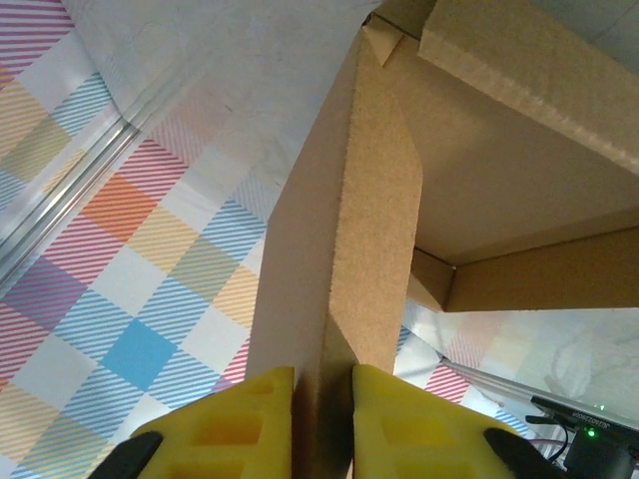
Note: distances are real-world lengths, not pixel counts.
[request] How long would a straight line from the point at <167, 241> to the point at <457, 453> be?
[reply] 675 mm
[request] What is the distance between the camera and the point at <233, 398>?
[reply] 75 mm
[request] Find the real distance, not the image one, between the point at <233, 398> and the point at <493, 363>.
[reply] 559 mm
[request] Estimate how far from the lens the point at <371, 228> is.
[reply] 107 mm
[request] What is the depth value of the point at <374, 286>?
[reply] 106 mm
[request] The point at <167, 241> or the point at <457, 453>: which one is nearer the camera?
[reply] The point at <457, 453>
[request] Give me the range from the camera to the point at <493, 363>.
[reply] 546 mm
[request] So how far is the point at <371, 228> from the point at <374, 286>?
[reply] 16 mm
